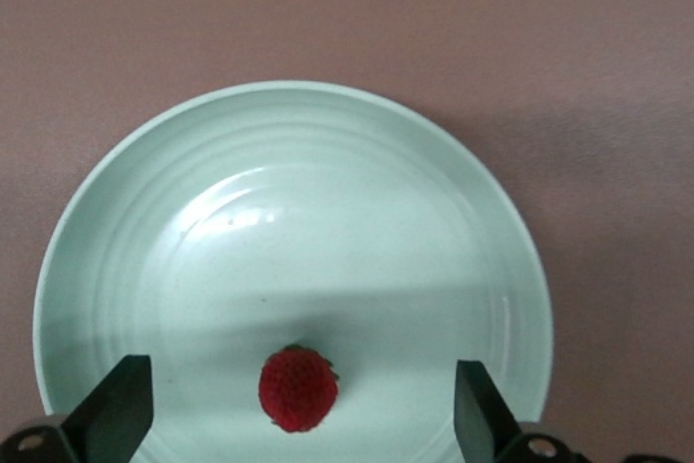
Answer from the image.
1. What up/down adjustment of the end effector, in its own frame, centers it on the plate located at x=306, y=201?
up by 0.05m
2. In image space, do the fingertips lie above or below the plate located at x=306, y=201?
below
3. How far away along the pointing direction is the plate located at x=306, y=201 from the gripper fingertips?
0.06m
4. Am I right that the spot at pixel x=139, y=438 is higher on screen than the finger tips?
no
